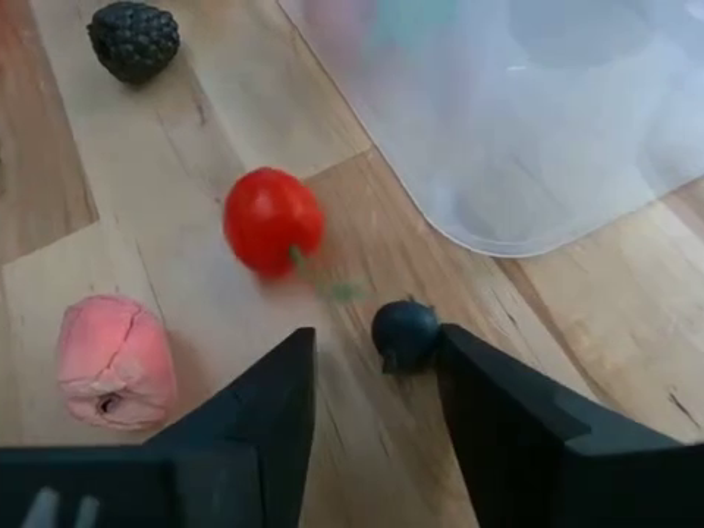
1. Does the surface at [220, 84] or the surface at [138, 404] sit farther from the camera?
The surface at [220, 84]
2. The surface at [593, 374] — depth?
Roughly 10.9 centimetres
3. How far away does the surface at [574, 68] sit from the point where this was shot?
Roughly 14.8 centimetres
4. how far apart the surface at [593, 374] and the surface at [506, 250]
Roughly 3.5 centimetres
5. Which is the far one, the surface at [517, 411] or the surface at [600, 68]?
The surface at [600, 68]
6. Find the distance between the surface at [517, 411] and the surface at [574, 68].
Roughly 12.3 centimetres
